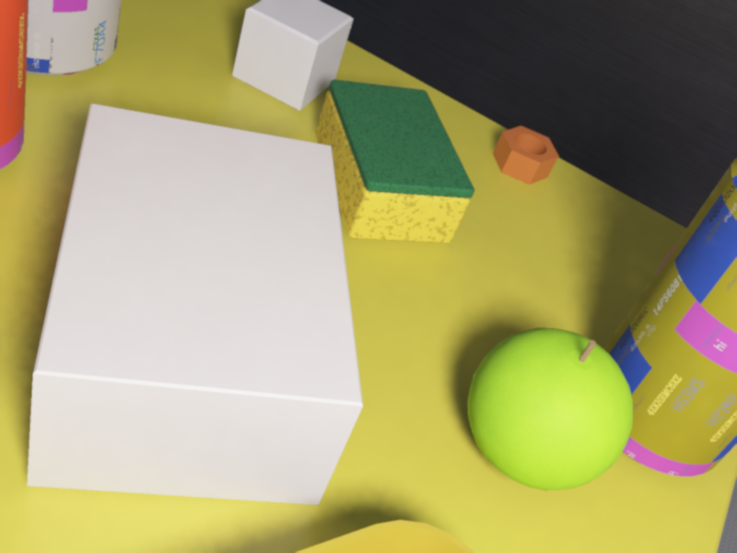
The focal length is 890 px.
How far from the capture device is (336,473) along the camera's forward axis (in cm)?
35.1

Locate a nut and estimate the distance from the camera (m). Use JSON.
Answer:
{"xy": [525, 155], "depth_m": 0.531}

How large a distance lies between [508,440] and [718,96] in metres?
0.485

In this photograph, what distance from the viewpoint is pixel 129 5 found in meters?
0.558

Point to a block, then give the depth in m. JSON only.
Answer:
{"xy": [291, 49], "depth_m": 0.505}

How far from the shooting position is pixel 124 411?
0.287 metres

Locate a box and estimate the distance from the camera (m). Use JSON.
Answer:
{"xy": [196, 317], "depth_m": 0.304}

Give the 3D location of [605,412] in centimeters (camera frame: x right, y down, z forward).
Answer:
(9.0, 5.1, 33.8)

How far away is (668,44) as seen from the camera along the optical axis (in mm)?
716

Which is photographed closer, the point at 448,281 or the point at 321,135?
the point at 448,281

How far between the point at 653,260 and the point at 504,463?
8.70 inches

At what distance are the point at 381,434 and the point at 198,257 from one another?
0.359ft

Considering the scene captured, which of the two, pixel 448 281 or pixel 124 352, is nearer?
pixel 124 352

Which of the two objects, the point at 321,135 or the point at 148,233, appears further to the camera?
the point at 321,135

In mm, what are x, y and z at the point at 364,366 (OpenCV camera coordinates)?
(-2, 40, 396)

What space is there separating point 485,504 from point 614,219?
0.242 m

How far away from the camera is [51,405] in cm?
28.1

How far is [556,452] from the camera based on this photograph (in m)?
0.336

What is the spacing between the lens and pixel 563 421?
334 millimetres

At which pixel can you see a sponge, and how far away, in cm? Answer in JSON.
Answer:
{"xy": [392, 163], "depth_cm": 44.8}

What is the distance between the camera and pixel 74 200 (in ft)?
1.075
